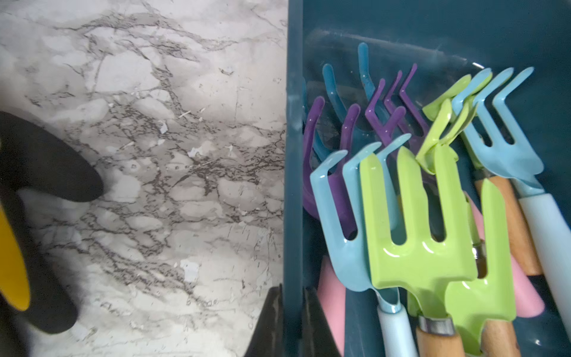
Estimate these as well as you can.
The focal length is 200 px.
So how far away from us is the spot at [344, 176] in this picture?
[a] 2.7 cm
[b] 5.8 cm
[c] 12.5 cm
[d] 26.8 cm
c
How much more remote from the camera is the spot at [150, 294] than the spot at [487, 321]?
[a] 2.6 cm
[b] 5.2 cm
[c] 1.3 cm
a
The spot at [365, 194] closer than the spot at [139, 211]?
[a] Yes
[b] No
a
From where this photo was taken, how far away is the spot at [172, 18]?
[a] 41.5 cm
[b] 19.2 cm
b
How far back from the lens is the spot at [501, 316]?
[a] 2.5 cm
[b] 5.4 cm
[c] 11.7 cm
[d] 1.2 cm
c
Please determine how far apart the spot at [344, 176] and the spot at [150, 294] are.
[a] 35.0 cm
[b] 16.2 cm
[c] 75.5 cm
[d] 7.5 cm
b
